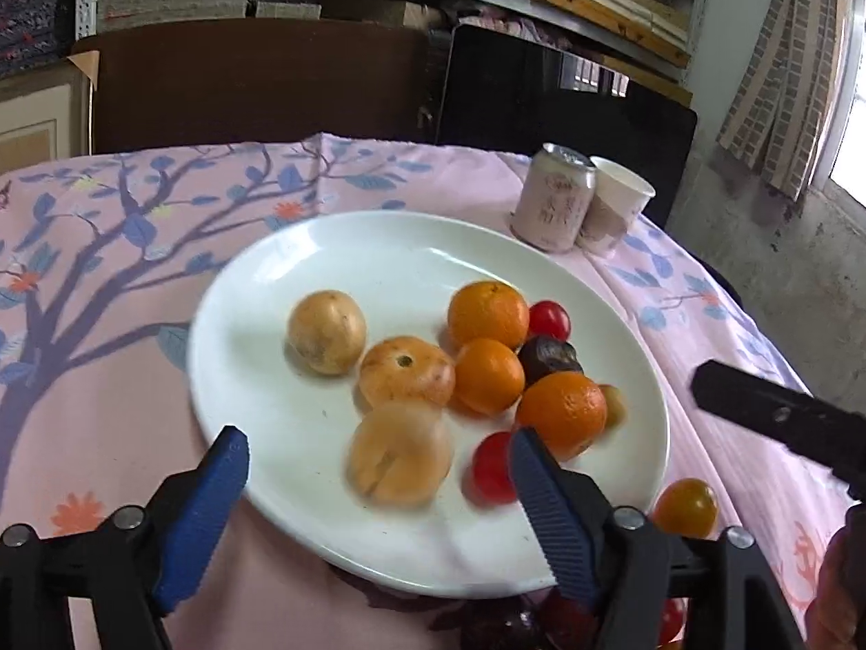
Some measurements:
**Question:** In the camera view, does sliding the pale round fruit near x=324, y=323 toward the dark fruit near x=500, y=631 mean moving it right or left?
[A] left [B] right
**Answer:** [B] right

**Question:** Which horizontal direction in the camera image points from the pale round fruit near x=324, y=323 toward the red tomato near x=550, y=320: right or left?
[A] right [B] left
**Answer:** [A] right

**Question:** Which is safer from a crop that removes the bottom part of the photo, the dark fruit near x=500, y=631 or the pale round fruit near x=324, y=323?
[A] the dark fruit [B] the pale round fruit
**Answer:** [B] the pale round fruit

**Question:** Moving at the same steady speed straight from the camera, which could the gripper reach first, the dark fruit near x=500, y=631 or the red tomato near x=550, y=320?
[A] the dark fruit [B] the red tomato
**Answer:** [A] the dark fruit

